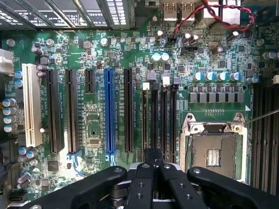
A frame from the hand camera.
How much is the distance from the empty CPU socket near column 214, row 148 to point column 244, row 127?
4 centimeters
How much is the distance from point column 258, row 20 to point column 154, row 8?
12 centimeters
How much is the distance from point column 270, row 81 to point column 267, row 25?
6 centimeters
How much is the distance from point column 220, row 172 to point column 205, row 38?
15 centimeters
